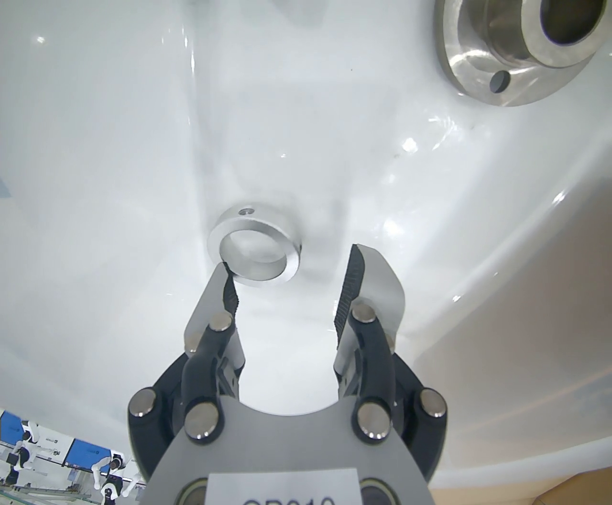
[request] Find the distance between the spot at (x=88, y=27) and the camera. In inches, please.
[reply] roughly 2.9 inches
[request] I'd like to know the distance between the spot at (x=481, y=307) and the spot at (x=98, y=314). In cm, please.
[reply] roughly 30.9 centimetres
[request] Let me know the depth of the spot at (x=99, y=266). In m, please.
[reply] roughly 0.163 metres
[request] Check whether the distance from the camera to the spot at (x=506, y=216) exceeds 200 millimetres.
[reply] no
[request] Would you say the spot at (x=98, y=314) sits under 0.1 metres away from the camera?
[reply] no
